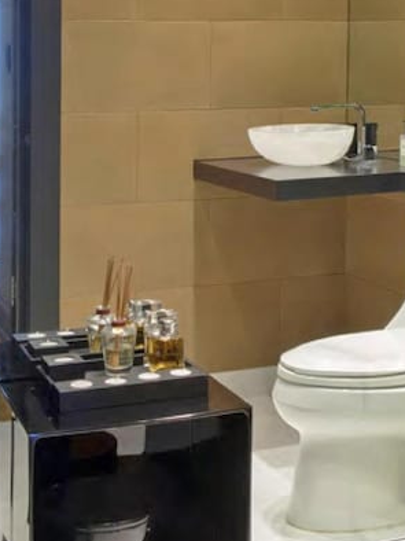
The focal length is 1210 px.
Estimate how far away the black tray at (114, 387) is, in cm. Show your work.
Edges: (46, 395), (208, 382)
Physical span ≈ 31.7 cm
Span in the image = √((208 − 46)² + (395 − 382)²) = 163 px
Depth = focal length × physical span / span in the image = 1210 × 31.7 / 163 = 235.3 cm
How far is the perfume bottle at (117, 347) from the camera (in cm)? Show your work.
Edges: (119, 321), (119, 373)
Physical span ≈ 10.4 cm
Span in the image = 373 − 321 = 52 px
Depth = focal length × physical span / span in the image = 1210 × 10.4 / 52 = 242.0 cm
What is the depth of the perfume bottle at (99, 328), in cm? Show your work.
Edges: (104, 306), (91, 352)
Physical span ≈ 9.9 cm
Span in the image = √((104 − 91)² + (352 − 306)²) = 48 px
Depth = focal length × physical span / span in the image = 1210 × 9.9 / 48 = 249.6 cm
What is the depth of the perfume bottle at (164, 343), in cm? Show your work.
Edges: (162, 308), (162, 371)
Physical span ≈ 12.8 cm
Span in the image = 371 − 308 = 63 px
Depth = focal length × physical span / span in the image = 1210 × 12.8 / 63 = 245.8 cm
